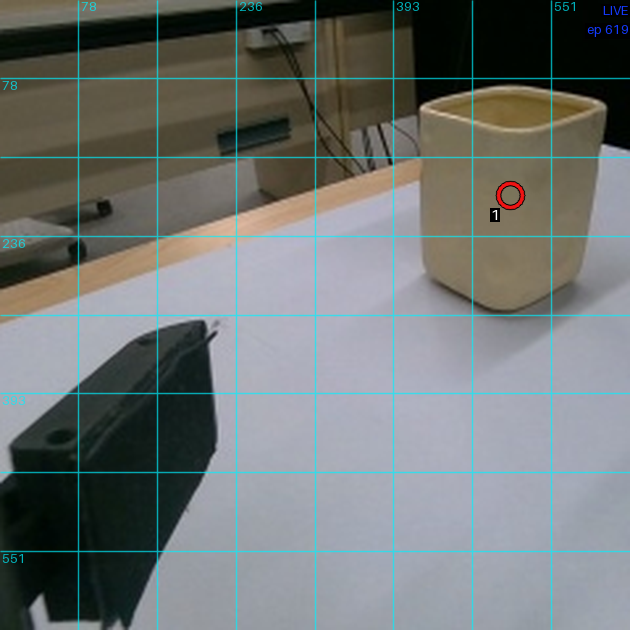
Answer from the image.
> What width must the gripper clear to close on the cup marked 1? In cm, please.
About 9.5 cm.
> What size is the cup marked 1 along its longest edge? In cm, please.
About 13.8 cm.
